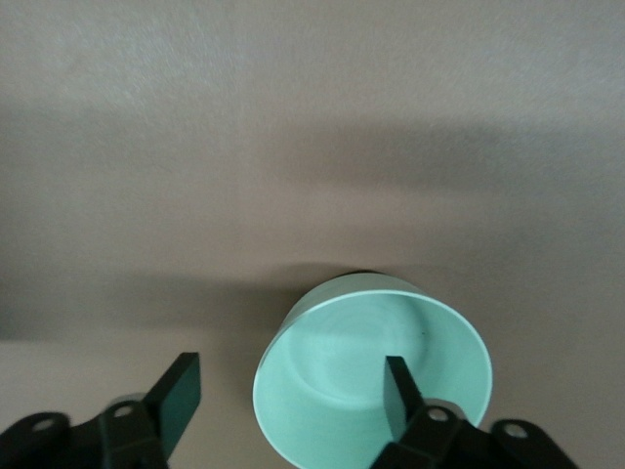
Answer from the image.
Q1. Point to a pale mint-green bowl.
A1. column 371, row 375

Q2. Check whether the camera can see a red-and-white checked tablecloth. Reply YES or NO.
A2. NO

